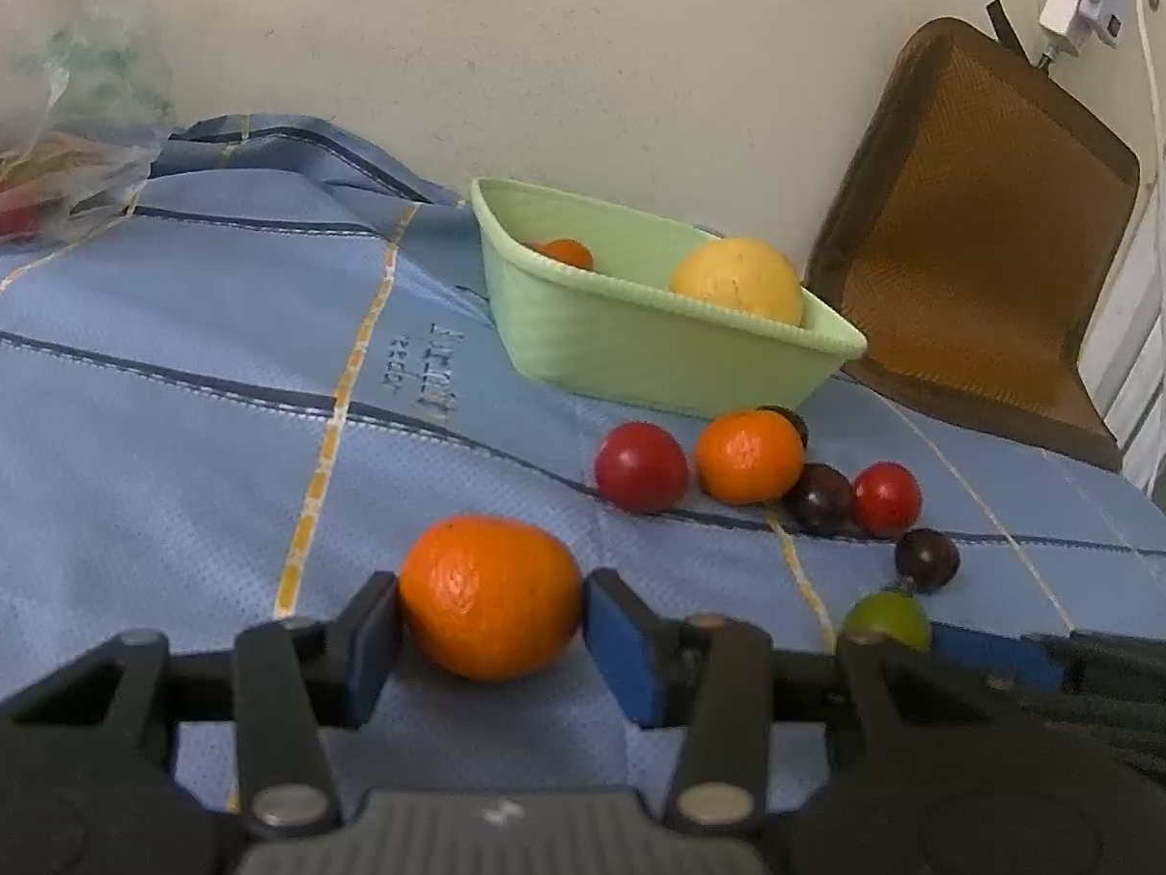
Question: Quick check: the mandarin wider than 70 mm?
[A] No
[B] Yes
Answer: A

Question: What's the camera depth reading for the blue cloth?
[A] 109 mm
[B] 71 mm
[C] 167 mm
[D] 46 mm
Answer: C

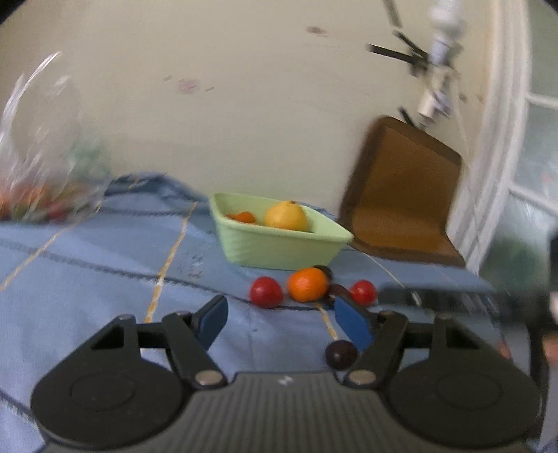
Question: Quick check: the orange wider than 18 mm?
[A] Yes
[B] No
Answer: A

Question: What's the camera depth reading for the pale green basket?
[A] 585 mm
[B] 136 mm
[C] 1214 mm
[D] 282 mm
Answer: D

